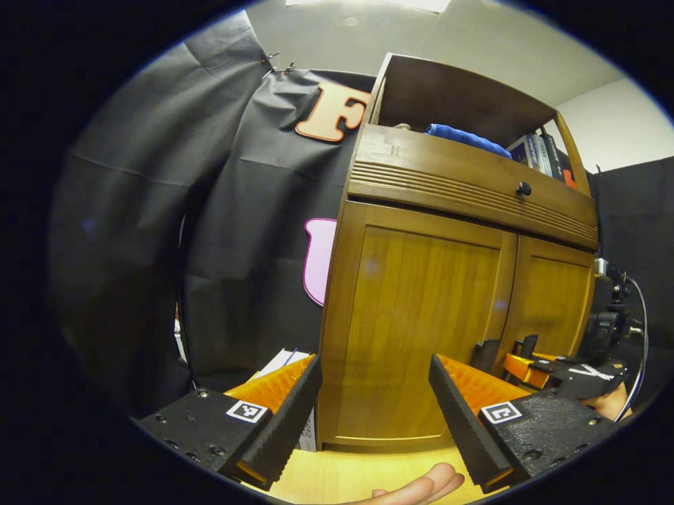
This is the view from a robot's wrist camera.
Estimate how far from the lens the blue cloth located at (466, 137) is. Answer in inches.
Somewhere near 11.7 inches.

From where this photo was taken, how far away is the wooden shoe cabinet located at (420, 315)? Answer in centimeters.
About 26.9 centimeters from the camera.

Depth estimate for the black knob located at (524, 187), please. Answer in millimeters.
Approximately 243 millimeters.

